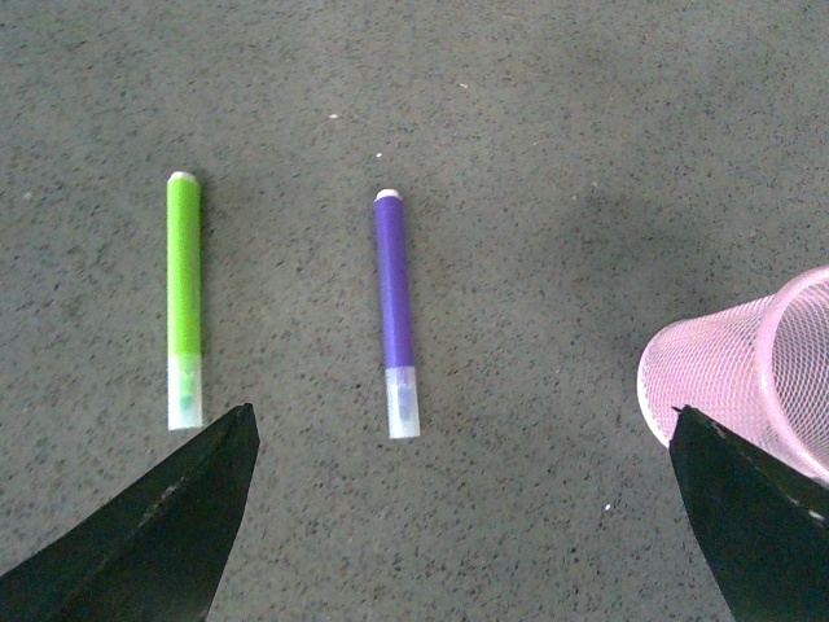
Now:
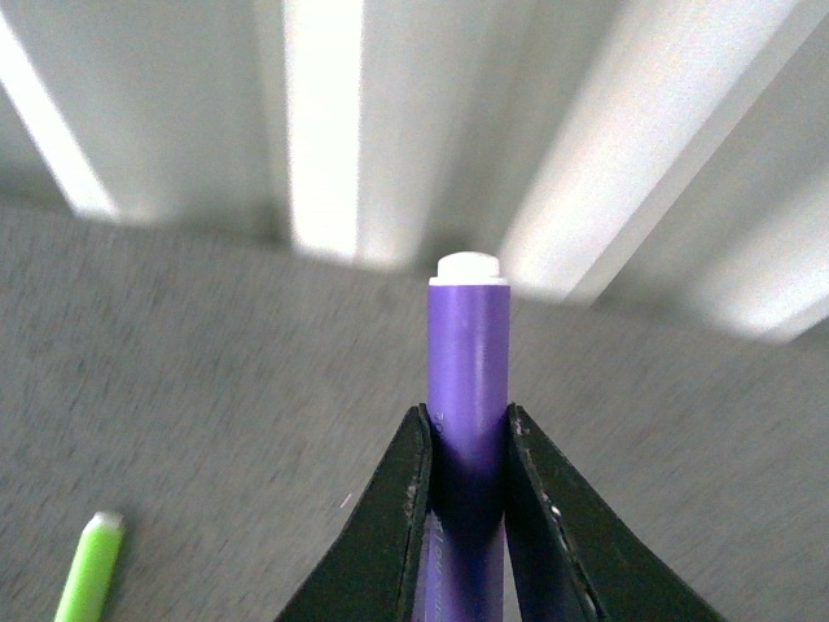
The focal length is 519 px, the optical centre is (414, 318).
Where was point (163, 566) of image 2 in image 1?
[239, 210]
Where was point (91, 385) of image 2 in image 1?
[133, 77]
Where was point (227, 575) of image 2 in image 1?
[291, 213]
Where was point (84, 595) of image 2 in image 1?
[185, 227]
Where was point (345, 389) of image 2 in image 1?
[363, 65]
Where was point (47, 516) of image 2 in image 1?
[134, 180]
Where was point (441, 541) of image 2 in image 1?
moved
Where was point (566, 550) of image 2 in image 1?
on the gripper
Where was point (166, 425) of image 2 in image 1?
[210, 106]
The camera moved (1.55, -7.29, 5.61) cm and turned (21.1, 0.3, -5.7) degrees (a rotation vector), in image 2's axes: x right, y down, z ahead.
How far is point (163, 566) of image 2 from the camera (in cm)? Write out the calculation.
Same point in image 1: (239, 210)
Lens distortion: small
With the camera's turn undone = (239, 210) rotated by (-21.1, -0.3, 5.7) degrees = (240, 386)
Disparity in y = 386 - 566 = -180 px
Pixels from centre = 386 - 318 = 68 px
Depth = (focal length * move down - pixels from centre * move ahead) / disparity = (519 * (-7.29) - 68 * 5.61) / (-180) = (-3783.51 - 381.48) / (-180) = -4164.99 / (-180) = 23.1 cm
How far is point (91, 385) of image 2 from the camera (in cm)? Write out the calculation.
Same point in image 1: (133, 77)
Lens distortion: small
With the camera's turn undone = (133, 77) rotated by (-21.1, -0.3, 5.7) degrees = (171, 259)
Disparity in y = 259 - 385 = -126 px
Pixels from centre = 259 - 318 = -59 px
Depth = (focal length * move down - pixels from centre * move ahead) / disparity = (519 * (-7.29) - (-59) * 5.61) / (-126) = (-3783.51 - (-330.99)) / (-126) = -3452.52 / (-126) = 27.4 cm
